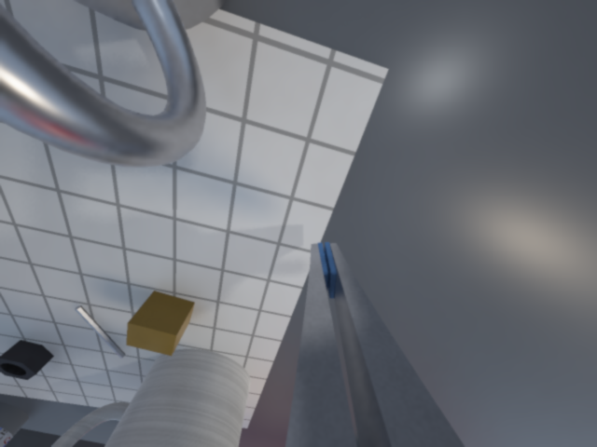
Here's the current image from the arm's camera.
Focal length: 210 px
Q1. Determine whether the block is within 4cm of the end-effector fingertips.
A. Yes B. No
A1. B

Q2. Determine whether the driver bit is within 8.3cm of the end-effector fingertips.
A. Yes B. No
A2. B

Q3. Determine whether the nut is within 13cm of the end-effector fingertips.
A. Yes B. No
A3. B

